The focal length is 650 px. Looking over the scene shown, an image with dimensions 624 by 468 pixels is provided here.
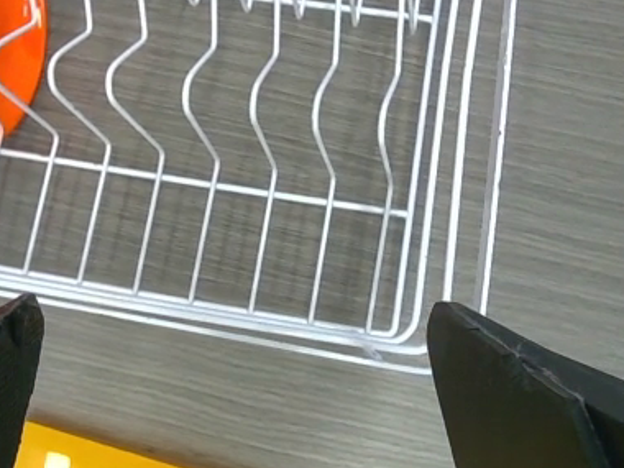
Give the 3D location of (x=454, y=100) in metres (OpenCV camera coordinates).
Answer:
(0.079, -0.075, 0.370)

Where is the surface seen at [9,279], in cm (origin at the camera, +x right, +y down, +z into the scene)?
(-16.5, 2.5, 33.7)

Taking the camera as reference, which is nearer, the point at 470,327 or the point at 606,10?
the point at 470,327

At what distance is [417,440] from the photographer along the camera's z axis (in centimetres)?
33.2

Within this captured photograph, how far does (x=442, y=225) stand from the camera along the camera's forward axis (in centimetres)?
35.5

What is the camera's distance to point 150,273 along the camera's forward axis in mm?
344

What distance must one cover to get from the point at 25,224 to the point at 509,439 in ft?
1.010

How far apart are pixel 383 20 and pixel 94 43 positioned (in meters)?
0.169

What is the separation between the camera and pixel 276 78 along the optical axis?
369 millimetres

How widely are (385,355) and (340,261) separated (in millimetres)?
54

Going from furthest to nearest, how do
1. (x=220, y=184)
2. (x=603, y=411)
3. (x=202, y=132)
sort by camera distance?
(x=202, y=132), (x=220, y=184), (x=603, y=411)

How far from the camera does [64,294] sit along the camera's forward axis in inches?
13.36

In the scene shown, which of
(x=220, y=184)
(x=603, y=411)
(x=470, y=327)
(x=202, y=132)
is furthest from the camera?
(x=202, y=132)

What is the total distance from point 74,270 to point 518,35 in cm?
28.3

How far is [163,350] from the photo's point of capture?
0.336 m

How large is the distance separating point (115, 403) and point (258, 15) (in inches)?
9.16

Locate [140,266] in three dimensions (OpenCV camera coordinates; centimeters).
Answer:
(-9.3, 1.8, 34.4)

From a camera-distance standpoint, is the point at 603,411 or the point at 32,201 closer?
the point at 603,411

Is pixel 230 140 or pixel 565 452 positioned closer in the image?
pixel 565 452

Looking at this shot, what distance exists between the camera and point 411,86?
371mm

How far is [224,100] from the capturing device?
365 millimetres

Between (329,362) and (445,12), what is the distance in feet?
0.691

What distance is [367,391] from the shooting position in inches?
13.24
